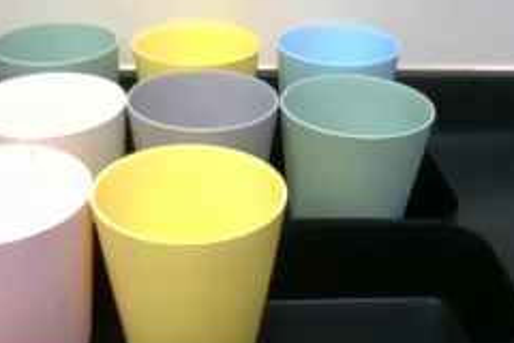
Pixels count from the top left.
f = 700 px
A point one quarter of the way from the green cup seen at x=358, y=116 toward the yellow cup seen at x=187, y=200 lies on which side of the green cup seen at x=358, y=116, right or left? left
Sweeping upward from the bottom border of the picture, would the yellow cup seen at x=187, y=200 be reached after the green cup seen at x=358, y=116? no
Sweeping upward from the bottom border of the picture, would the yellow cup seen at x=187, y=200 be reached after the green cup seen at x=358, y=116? no
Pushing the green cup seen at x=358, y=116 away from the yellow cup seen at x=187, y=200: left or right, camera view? right
